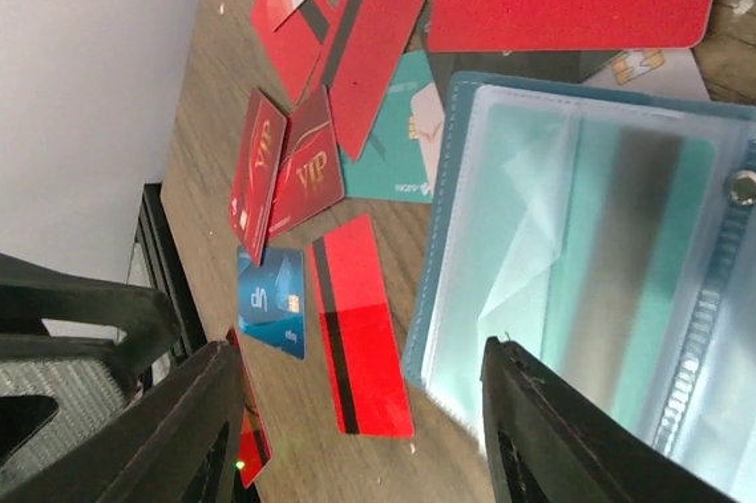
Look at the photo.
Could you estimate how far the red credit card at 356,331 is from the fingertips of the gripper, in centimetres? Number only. 12.4
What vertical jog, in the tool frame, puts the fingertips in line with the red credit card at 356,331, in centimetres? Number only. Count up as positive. -7.5
